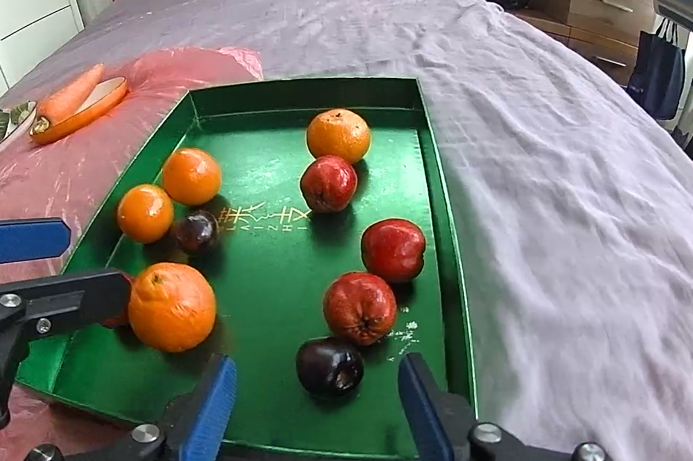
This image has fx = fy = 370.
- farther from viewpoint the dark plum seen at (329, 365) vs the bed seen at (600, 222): The bed.
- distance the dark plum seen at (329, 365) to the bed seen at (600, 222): 195 millimetres.
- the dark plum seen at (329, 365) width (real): 27 millimetres.
